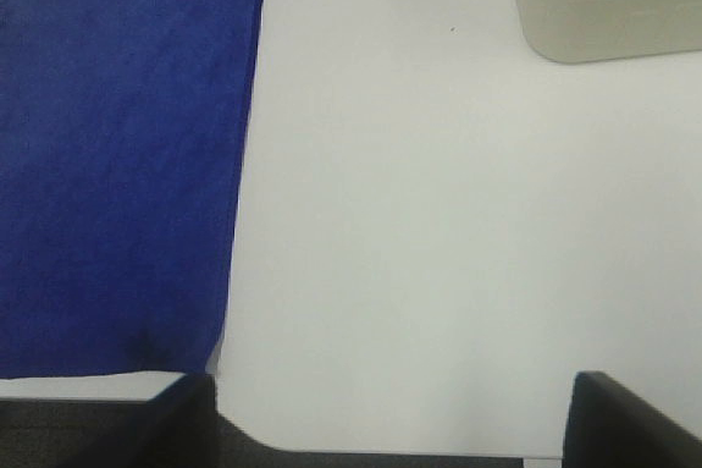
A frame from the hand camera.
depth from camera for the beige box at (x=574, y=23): 35.9 cm
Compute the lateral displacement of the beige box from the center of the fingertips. right 11.3 cm
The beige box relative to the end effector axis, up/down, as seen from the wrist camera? up 7.2 cm
